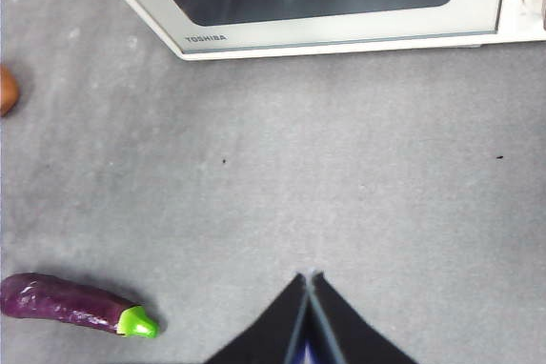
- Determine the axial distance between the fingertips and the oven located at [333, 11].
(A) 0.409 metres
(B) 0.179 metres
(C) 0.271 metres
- C
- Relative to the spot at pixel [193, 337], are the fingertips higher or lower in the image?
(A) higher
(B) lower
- A
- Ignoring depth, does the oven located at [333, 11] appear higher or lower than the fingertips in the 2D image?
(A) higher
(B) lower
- A
